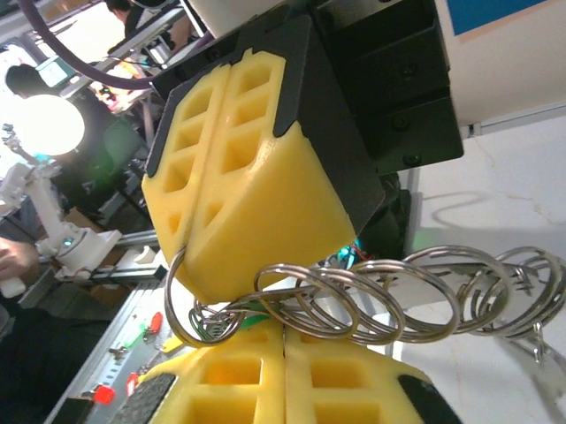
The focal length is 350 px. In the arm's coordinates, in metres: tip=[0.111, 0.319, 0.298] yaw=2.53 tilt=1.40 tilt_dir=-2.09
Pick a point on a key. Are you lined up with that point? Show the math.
Key: pixel (255, 322)
Spot straight below the gripper: (286, 336)
Offset right in the picture ≈ -0.003 m
Offset up in the picture ≈ -0.003 m
Picture right, in the arm's axes = (cos(yaw), sin(yaw)) = (cos(2.53), sin(2.53)) = (-0.819, 0.574)
Picture up, in the arm's axes = (-sin(yaw), cos(yaw)) = (-0.574, -0.819)
Move = offset right × picture right + offset up × picture up = -0.003 × (-0.819, 0.574) + (-0.003) × (-0.574, -0.819) = (0.004, 0.001) m
Target = tip + move = (0.111, 0.319) + (0.004, 0.001) = (0.115, 0.320) m
Length of the move = √(0.004² + 0.001²) = 0.004 m
Lined up (within 0.02 m)? 0.004 < 0.02, so yes
